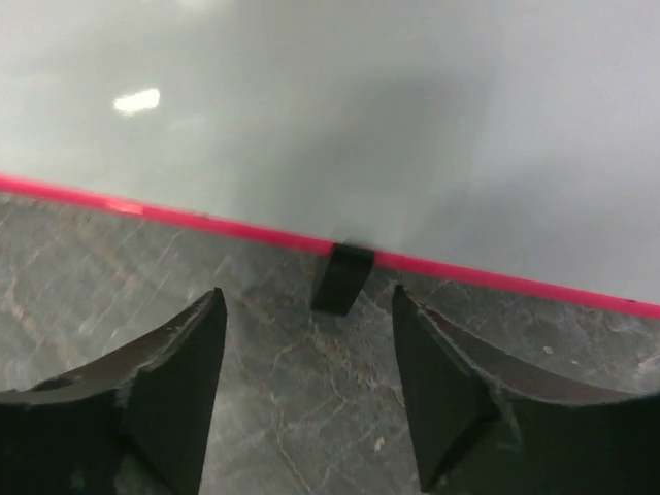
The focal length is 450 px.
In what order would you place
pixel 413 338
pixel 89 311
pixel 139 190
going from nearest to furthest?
pixel 413 338, pixel 139 190, pixel 89 311

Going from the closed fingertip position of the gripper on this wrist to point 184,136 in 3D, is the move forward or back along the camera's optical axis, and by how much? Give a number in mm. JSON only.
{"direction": "back", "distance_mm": 23}

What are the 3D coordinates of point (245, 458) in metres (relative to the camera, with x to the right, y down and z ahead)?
(-0.032, 0.081, 0.169)

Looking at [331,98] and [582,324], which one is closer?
[331,98]

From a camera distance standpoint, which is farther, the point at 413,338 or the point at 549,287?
the point at 549,287

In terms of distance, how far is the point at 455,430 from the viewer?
0.262 feet

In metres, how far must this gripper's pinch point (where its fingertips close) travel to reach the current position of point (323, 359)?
0.03

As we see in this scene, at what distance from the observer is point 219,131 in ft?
0.41

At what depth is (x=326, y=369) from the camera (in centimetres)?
16.9

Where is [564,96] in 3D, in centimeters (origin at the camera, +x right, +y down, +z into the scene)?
(6.4, -4.1, 12.3)

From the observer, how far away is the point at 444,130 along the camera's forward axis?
0.417 feet

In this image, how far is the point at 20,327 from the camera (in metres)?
0.16

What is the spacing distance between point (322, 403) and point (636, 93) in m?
0.14

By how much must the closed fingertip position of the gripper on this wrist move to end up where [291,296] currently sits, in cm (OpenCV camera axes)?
(-0.8, 0.1, 1.8)

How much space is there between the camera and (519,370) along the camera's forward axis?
8.2 cm

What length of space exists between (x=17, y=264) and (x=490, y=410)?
171mm

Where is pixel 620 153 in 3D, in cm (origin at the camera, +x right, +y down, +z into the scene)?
(8.2, -2.7, 12.8)

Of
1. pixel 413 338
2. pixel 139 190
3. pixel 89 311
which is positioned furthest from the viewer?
pixel 89 311

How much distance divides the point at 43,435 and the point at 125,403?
0.02 metres

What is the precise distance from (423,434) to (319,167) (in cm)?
7.6

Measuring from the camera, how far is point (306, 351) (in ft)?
0.55

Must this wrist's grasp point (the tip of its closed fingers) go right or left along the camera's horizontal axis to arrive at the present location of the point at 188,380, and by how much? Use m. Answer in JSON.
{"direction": "left", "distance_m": 0.024}

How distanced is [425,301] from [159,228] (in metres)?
0.10

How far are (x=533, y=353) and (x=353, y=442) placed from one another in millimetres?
78

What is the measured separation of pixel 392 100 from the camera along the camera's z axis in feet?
0.41

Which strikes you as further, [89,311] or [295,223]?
[89,311]

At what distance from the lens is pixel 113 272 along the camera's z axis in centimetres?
16.3
